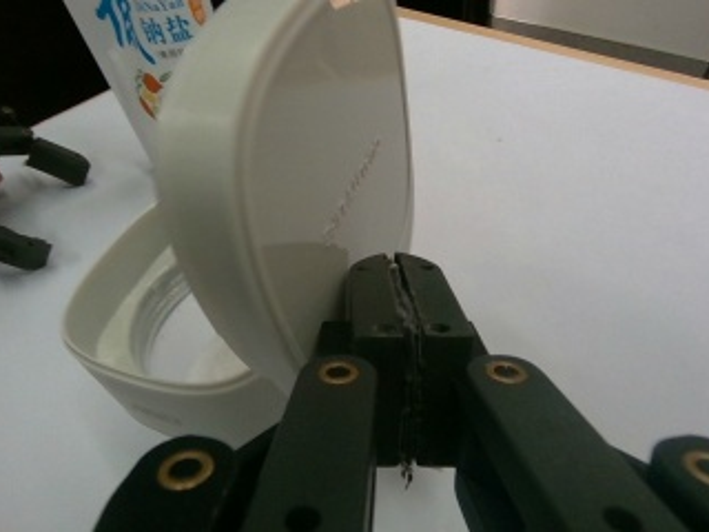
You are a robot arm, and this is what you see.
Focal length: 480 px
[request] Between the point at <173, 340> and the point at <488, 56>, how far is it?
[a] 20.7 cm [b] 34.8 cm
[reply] b
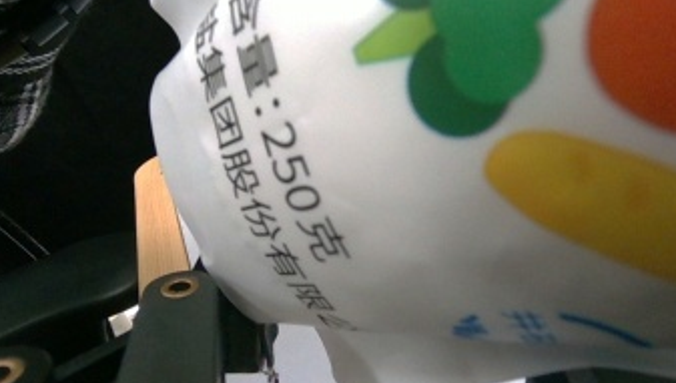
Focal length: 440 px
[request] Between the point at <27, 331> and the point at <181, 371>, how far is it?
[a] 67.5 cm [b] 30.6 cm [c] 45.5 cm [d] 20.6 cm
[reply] b
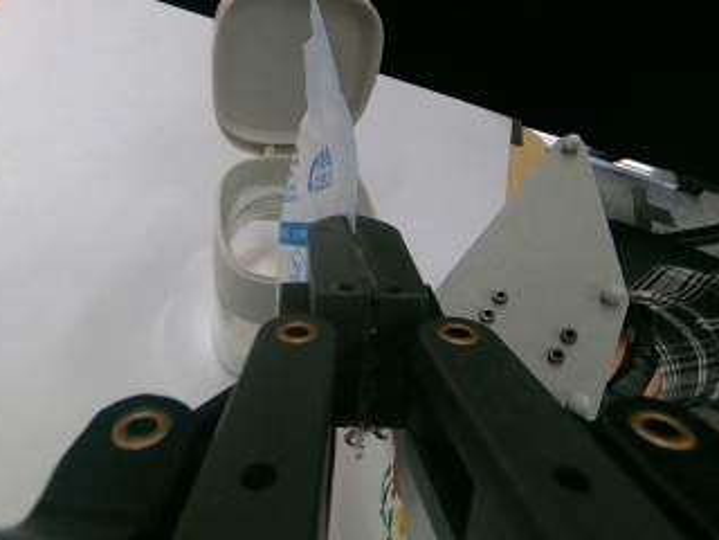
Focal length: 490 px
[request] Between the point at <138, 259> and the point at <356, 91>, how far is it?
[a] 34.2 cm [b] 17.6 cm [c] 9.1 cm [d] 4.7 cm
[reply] b
